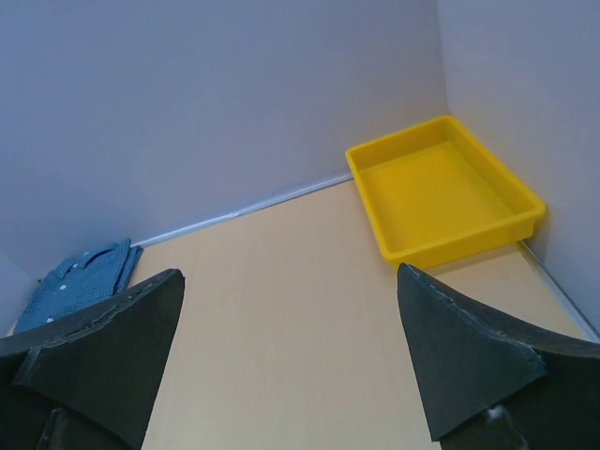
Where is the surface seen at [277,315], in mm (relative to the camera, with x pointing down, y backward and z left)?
(148, -628, 40)

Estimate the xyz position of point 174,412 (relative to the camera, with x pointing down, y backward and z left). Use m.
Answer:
(0.278, -0.554, 0.191)

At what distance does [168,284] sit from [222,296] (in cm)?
59.4

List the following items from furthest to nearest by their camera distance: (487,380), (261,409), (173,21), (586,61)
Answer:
(173,21)
(261,409)
(586,61)
(487,380)

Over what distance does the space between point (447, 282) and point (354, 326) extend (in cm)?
15.6

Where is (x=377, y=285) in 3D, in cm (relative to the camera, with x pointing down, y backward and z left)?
(9.4, -60.6, -12.3)

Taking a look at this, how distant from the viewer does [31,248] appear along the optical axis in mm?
955

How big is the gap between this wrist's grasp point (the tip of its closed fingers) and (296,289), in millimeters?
517

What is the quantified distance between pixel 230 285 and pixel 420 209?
393 millimetres

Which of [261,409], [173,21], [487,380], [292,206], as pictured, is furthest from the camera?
[292,206]

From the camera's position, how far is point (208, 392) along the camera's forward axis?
22.09 inches

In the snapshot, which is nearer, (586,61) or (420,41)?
(586,61)

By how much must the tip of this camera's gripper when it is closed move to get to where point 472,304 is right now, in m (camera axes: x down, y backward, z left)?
(0.002, 0.049, -0.052)

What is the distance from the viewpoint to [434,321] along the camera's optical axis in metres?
0.107

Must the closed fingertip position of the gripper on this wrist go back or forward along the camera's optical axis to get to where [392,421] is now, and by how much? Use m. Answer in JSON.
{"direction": "forward", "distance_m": 0.295}

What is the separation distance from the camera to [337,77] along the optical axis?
731 mm

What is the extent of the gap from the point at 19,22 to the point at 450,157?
83.8 centimetres

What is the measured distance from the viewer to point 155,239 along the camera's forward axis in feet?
3.108

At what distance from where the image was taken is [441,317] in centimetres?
10.2

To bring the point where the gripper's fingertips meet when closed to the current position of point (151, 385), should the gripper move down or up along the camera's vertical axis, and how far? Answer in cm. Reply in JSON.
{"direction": "down", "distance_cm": 3.1}

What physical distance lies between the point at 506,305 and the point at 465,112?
1.255 ft

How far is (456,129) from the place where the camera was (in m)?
0.749

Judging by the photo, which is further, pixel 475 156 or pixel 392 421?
pixel 475 156

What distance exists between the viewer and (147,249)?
0.926 metres

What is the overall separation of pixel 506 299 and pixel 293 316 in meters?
0.319

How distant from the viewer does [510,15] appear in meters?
0.461
